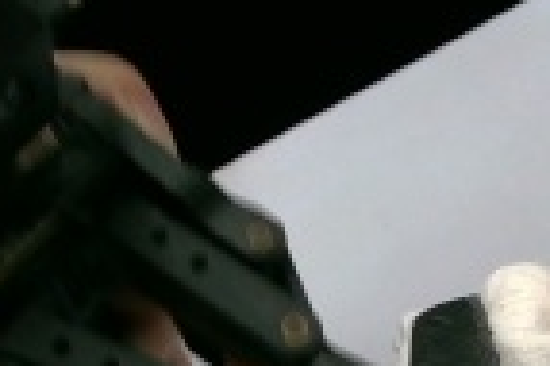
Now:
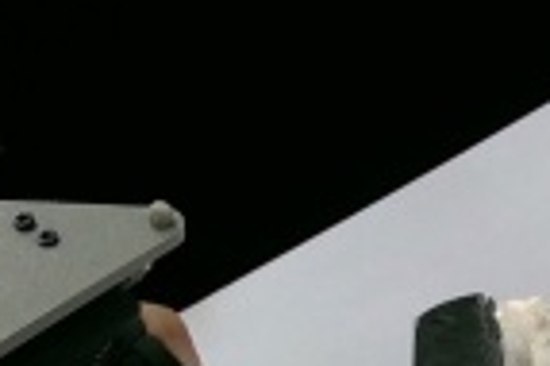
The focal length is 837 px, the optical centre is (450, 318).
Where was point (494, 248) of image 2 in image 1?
out of view
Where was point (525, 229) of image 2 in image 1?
out of view
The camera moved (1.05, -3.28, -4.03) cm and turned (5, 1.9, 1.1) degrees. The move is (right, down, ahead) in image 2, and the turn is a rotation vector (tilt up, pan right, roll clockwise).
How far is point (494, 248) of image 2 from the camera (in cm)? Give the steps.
Same point in image 1: out of view, so can't triangulate
Depth ≈ 44.6 cm
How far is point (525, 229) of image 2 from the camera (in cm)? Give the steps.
Same point in image 1: out of view, so can't triangulate
Depth ≈ 44.9 cm
